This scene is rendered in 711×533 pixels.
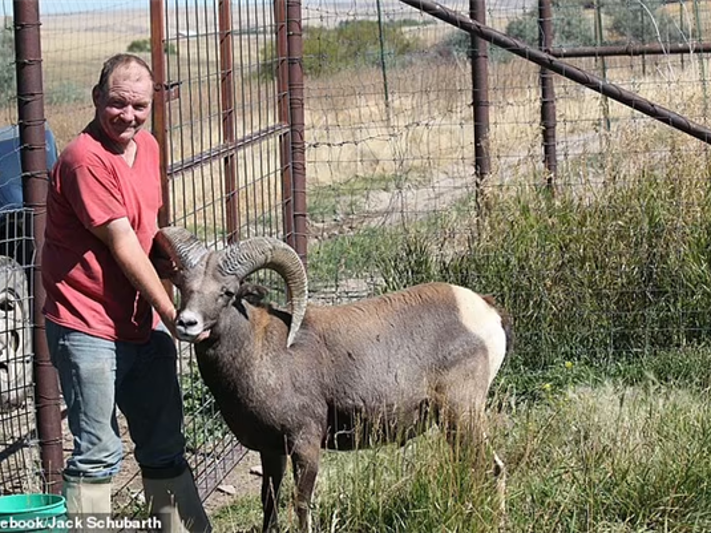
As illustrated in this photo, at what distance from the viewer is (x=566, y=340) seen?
30.3 ft

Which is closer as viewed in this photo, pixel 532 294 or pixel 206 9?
pixel 206 9

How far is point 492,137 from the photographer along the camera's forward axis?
10059mm

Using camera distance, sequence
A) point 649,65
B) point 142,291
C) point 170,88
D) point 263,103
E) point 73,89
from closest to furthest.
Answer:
point 142,291, point 170,88, point 263,103, point 649,65, point 73,89

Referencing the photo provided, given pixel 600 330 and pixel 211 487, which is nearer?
pixel 211 487

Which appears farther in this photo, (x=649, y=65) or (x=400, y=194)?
(x=649, y=65)

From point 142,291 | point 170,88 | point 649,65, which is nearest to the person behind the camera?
point 142,291

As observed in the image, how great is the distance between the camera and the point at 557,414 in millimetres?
6922

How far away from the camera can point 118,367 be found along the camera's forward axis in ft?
17.8

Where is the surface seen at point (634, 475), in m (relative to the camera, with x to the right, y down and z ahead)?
(1.32, 0.99, 6.08)

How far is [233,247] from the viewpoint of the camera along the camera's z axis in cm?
607

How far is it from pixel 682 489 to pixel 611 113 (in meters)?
12.3

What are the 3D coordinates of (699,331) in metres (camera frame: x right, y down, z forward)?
(2.41, 0.46, 9.02)

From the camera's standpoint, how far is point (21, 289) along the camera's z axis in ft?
28.1

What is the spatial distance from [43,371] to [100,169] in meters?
1.43

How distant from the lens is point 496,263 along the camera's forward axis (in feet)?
30.4

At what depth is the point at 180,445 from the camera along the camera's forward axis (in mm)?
5841

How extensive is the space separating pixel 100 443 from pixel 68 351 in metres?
0.41

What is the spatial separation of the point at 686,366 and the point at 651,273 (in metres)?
0.79

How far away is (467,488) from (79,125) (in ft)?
59.7

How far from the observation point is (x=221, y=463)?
7841 millimetres

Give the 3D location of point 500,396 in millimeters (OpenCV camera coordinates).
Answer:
(924, 830, 8199)

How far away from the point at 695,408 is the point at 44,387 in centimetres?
338
